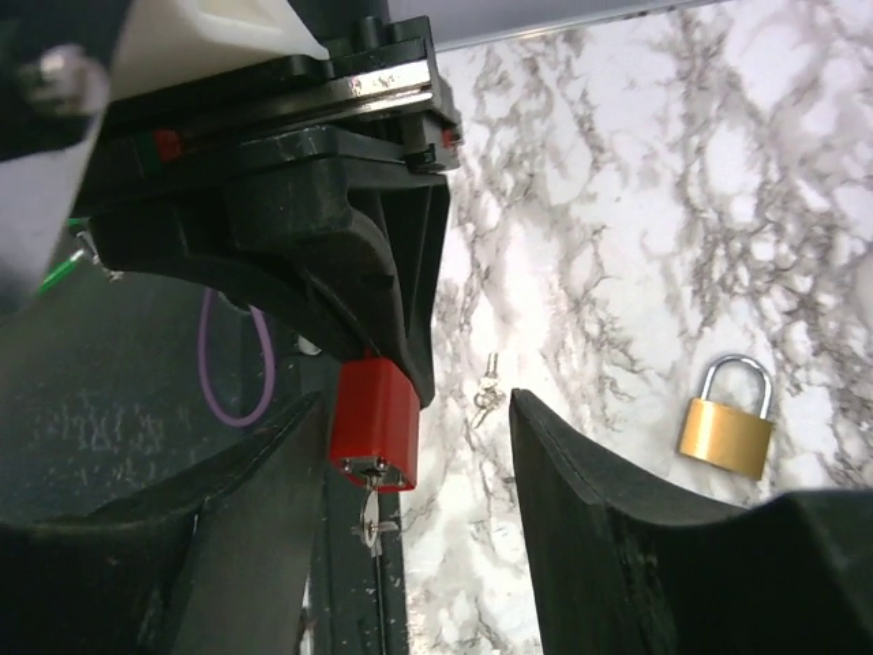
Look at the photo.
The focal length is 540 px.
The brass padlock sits 44.3 centimetres from the camera.
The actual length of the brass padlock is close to 10.2 centimetres.
